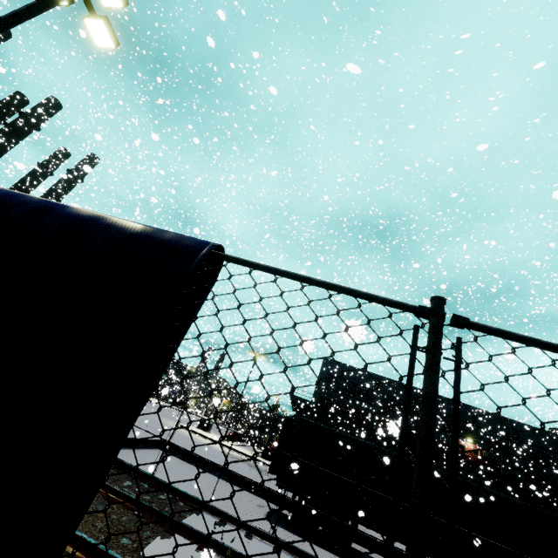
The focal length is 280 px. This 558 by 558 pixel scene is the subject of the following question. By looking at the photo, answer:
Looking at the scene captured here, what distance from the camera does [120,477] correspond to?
7.48 m

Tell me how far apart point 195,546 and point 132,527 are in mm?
1242

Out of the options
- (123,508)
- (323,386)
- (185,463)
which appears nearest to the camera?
(123,508)

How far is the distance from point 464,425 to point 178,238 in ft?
157

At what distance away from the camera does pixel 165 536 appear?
5312 mm

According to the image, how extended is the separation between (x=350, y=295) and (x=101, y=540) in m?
6.17

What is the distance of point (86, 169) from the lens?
591 centimetres

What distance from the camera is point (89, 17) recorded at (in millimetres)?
7414

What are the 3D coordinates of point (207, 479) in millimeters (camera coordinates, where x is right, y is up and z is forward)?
(-3410, -9527, 13227)

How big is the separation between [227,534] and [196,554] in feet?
6.05

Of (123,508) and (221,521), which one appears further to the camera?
(221,521)

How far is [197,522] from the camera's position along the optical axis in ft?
21.6

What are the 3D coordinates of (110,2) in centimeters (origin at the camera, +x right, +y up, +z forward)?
(-418, 686, 692)

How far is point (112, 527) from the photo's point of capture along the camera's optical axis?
5074 mm

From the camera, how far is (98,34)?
7707 mm

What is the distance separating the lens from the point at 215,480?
45.2 ft

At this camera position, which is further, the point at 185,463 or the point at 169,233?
the point at 185,463

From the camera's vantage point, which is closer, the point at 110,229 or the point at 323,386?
the point at 110,229

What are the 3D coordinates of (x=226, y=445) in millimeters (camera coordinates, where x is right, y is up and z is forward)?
(-5244, -16511, 27734)

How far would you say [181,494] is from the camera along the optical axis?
24.8 feet

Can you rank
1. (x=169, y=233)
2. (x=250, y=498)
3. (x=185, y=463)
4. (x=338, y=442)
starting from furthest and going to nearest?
(x=185, y=463)
(x=250, y=498)
(x=338, y=442)
(x=169, y=233)

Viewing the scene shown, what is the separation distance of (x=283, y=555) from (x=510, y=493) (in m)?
42.1

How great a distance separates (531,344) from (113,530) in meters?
7.00
